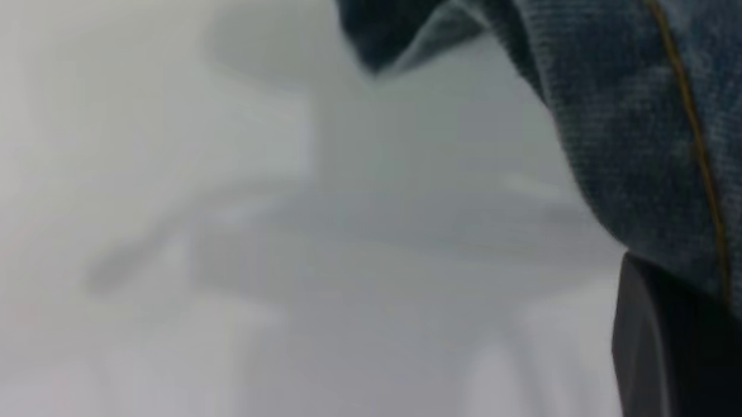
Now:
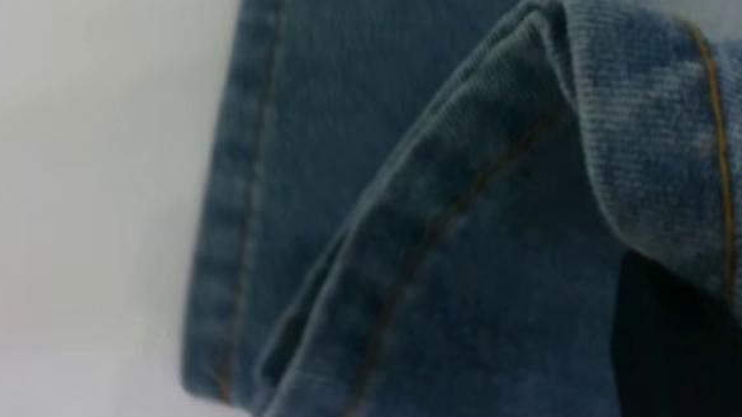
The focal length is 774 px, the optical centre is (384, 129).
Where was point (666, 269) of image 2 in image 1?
on the gripper
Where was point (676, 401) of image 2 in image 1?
on the gripper
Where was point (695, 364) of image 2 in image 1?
on the gripper
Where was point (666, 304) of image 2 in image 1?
on the gripper
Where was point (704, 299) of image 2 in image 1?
on the gripper
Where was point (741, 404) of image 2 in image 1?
on the gripper
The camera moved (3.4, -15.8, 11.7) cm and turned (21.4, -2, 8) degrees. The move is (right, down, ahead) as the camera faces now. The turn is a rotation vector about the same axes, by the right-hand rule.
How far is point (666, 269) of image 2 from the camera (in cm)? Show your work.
Same point in image 1: it moves with the camera, so can't triangulate
Depth by eye ≈ 11.8 cm
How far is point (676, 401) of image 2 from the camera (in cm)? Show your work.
Same point in image 1: it moves with the camera, so can't triangulate
Depth by eye ≈ 8.9 cm
